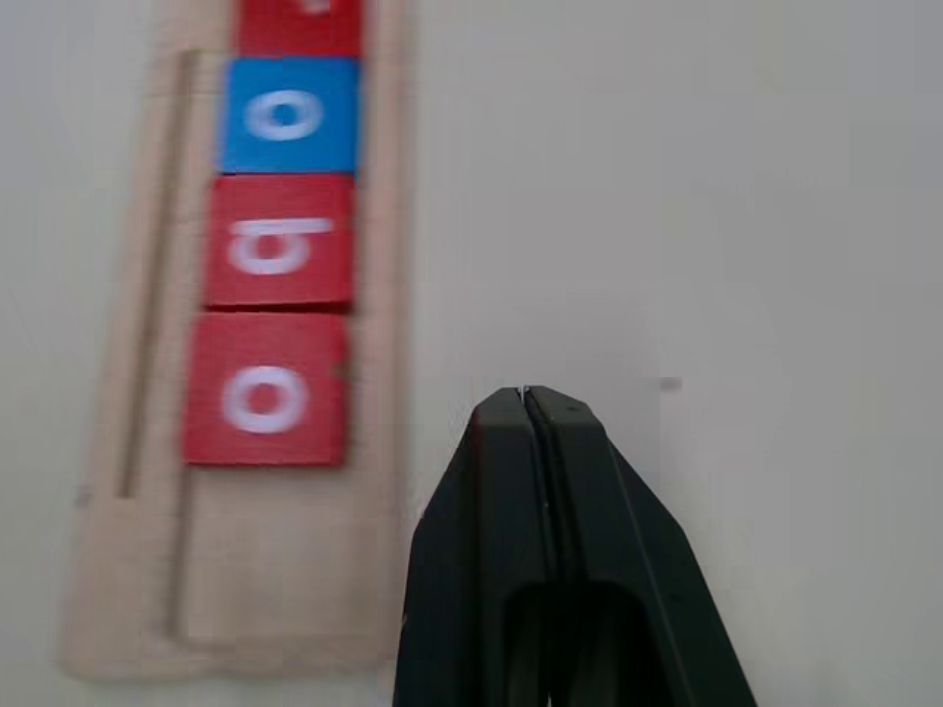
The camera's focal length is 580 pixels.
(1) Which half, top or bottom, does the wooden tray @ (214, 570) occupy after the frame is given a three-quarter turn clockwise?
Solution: bottom
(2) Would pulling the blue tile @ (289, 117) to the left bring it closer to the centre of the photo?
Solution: no
